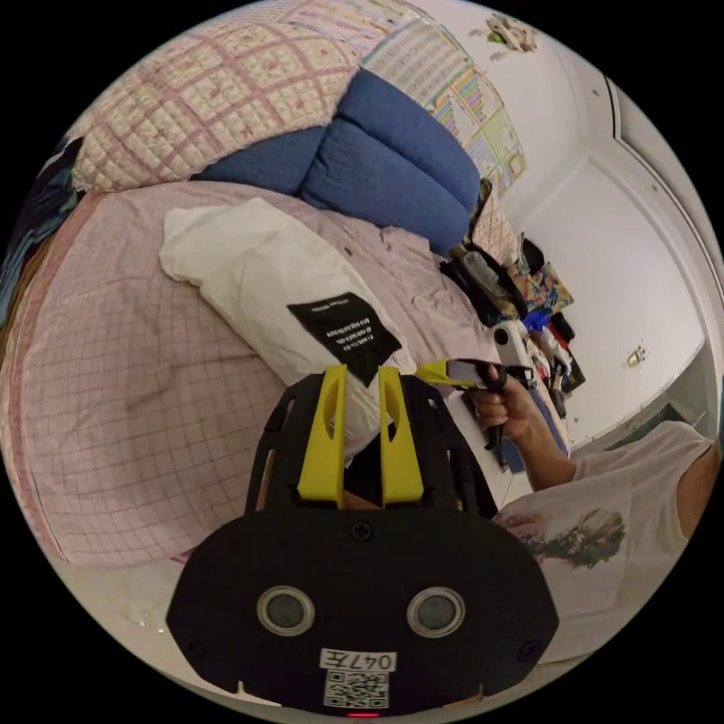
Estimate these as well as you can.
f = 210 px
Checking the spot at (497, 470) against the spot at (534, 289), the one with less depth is the spot at (497, 470).
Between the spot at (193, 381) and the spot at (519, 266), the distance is 3.5 m.
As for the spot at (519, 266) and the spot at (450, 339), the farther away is the spot at (519, 266).
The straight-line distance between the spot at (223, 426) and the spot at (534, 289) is 3.5 m.
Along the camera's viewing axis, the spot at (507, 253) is 2.2 m out.
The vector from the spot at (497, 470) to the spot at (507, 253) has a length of 2.8 m.
